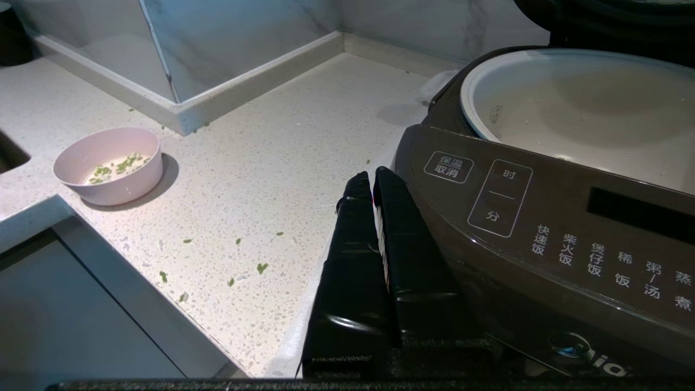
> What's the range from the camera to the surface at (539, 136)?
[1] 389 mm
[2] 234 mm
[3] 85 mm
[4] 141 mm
1
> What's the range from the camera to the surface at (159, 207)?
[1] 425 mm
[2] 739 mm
1
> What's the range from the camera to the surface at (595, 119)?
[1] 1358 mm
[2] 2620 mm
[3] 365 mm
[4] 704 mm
3
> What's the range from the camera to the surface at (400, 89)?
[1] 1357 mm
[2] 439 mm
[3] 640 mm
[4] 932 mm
3
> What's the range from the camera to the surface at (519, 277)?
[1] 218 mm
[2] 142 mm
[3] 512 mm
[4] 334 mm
2
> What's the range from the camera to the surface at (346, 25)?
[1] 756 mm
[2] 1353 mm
1
